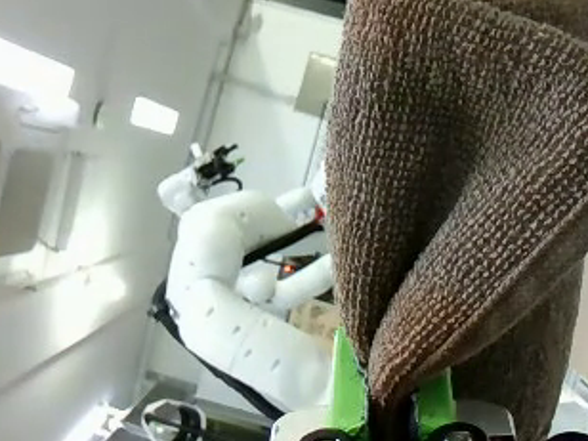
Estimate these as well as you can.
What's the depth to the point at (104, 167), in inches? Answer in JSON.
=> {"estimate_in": 162.7}
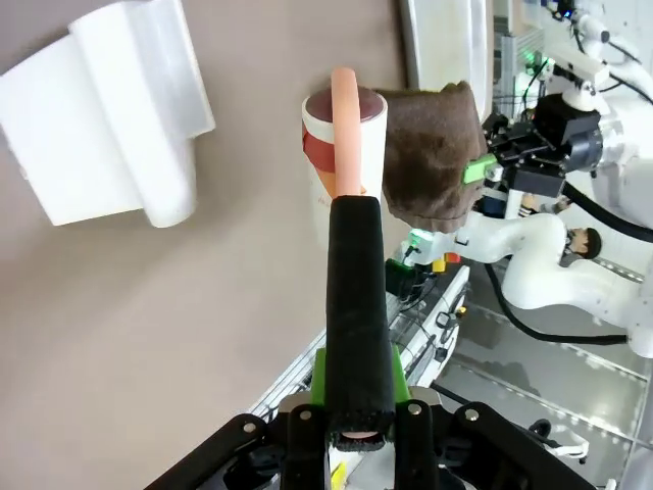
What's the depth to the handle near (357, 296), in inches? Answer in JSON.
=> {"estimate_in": 4.4}
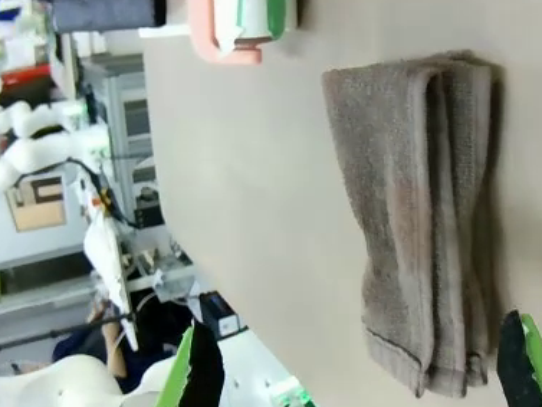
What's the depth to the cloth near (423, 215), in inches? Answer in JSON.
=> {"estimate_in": 8.6}
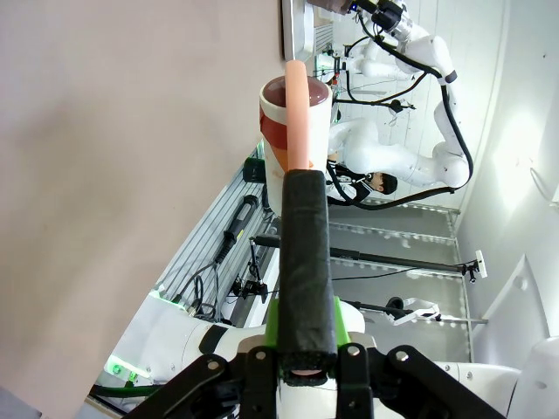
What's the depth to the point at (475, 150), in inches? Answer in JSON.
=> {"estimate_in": 139.0}
